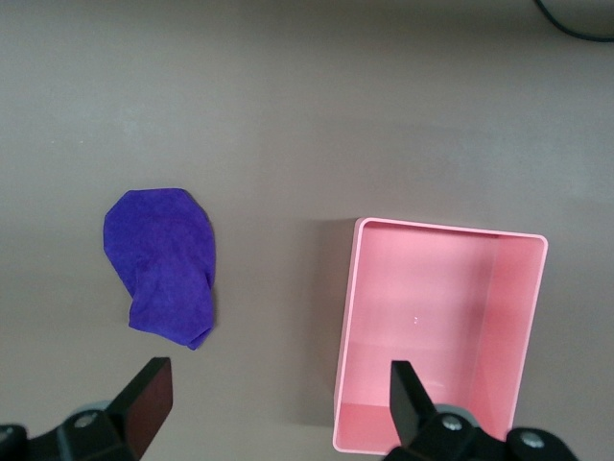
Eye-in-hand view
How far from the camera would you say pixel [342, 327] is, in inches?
~22.8in
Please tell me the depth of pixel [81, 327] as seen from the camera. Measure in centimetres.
~57.6cm
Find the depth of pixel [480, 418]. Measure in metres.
~0.570m
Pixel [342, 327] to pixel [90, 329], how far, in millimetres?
~393mm
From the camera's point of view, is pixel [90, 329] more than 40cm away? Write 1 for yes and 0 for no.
1
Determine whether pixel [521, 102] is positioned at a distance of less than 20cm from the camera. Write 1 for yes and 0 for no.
0
